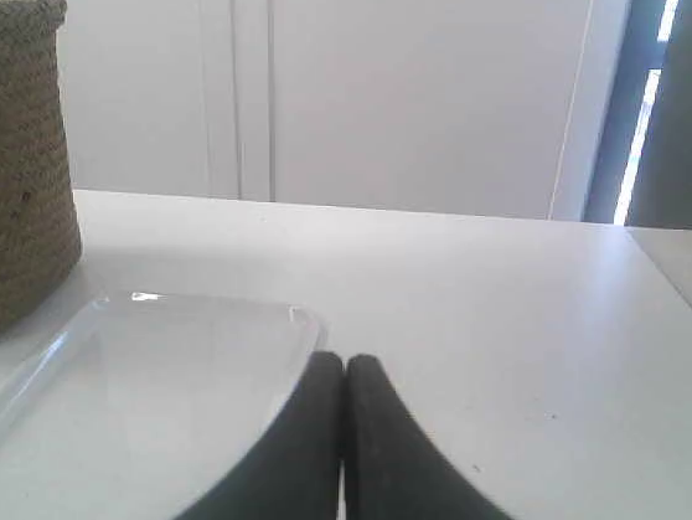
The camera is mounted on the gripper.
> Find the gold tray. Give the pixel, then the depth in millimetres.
no gold tray visible
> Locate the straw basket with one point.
[5, 163]
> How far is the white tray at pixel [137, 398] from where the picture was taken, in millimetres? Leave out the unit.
421
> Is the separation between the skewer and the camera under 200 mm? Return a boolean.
not found
